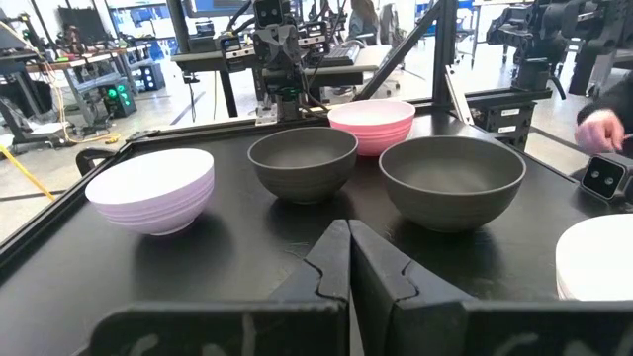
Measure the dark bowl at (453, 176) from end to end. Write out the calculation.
Actual span ≈ 12.3 cm
Edges: (387, 184), (519, 184)
Span in the image = 519 - 387 = 132 px
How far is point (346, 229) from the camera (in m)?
0.10
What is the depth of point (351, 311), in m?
0.28
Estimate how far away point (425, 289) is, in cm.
6.1
